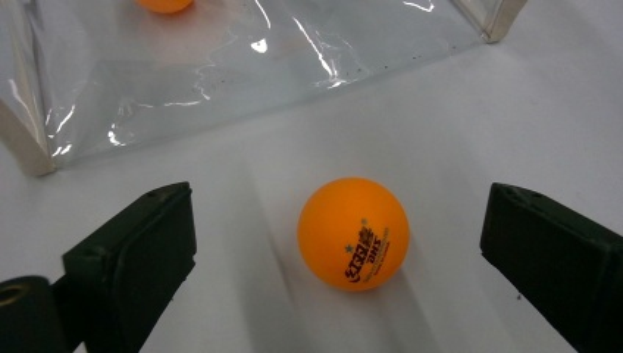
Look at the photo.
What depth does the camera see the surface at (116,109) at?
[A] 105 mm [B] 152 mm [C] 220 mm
B
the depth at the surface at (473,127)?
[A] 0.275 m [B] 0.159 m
B
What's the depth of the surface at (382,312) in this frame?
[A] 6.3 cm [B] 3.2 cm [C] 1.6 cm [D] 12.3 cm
D
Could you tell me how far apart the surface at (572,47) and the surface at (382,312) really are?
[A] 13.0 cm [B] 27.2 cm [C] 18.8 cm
C
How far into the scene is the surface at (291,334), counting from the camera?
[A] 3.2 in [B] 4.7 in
B
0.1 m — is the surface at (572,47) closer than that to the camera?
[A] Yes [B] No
B
